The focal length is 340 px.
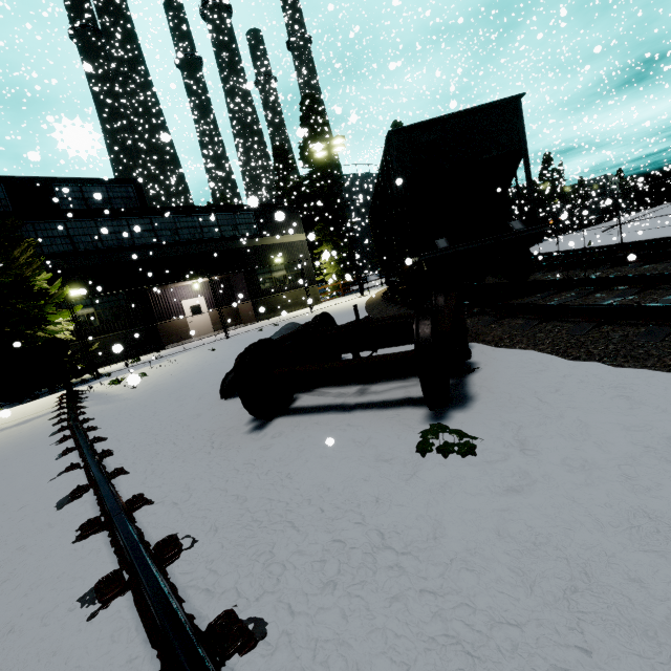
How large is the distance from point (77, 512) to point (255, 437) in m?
1.61

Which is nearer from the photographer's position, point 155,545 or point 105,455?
point 155,545

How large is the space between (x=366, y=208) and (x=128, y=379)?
41593 mm

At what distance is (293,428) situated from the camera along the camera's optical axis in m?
3.72

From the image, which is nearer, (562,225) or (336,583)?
(336,583)

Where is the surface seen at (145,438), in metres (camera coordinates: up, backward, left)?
(-1.30, -4.22, 2.39)

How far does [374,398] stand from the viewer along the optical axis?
4020mm

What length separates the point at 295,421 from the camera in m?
3.89

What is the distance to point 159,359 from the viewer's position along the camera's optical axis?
14.5 metres

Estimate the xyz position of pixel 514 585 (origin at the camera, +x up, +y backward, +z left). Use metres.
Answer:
(-1.09, -1.47, -0.78)

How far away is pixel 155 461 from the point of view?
347 cm

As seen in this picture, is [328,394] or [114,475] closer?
[114,475]

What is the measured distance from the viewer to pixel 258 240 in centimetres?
2306

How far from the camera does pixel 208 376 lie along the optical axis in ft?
25.9

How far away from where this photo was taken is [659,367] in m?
3.08

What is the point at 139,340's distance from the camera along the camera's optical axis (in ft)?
59.2

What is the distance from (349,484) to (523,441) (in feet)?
4.37

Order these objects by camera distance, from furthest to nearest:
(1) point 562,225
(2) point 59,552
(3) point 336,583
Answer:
(1) point 562,225
(2) point 59,552
(3) point 336,583

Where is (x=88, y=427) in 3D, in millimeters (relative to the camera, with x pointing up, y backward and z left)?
(-1411, -5160, 3798)

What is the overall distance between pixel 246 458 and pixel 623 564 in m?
2.79

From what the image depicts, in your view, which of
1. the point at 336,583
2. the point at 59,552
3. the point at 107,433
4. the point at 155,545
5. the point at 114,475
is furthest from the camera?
the point at 107,433

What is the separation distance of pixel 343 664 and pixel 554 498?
1400 mm

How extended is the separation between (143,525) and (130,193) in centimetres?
2394
